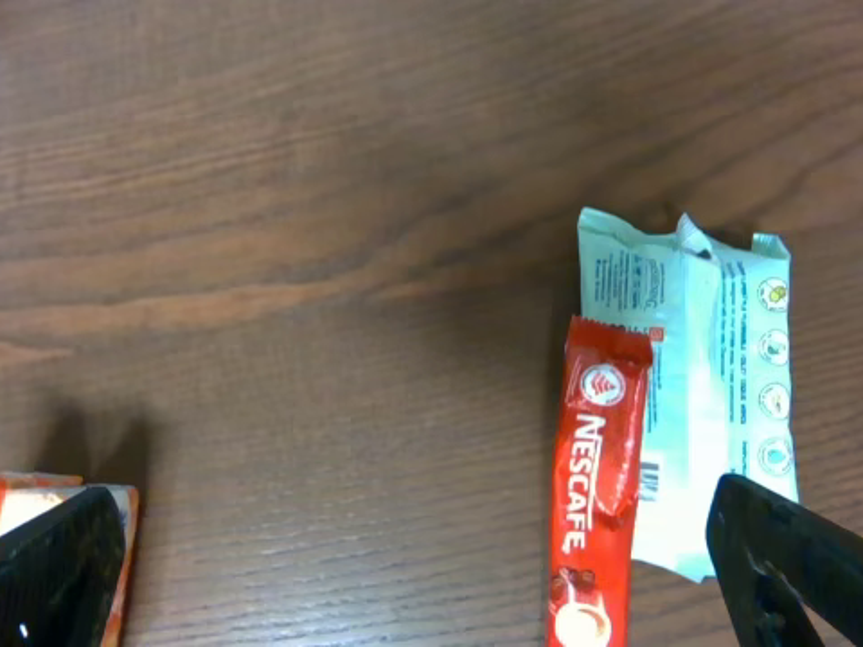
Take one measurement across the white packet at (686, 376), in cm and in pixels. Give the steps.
True span ≈ 13.3 cm
Endpoints: (681, 220), (694, 579)
Span in the image = √((694 - 681)² + (579 - 220)²) = 359 px
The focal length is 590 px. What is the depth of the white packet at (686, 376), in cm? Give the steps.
Distance = focal length × true span / span in the image = 590 × 13.3 / 359 = 21.9 cm
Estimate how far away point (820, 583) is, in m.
0.067
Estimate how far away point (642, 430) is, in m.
0.201
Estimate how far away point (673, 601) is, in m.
0.211
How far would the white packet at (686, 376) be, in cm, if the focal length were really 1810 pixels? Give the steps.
Distance = focal length × true span / span in the image = 1810 × 13.3 / 359 = 67.1 cm
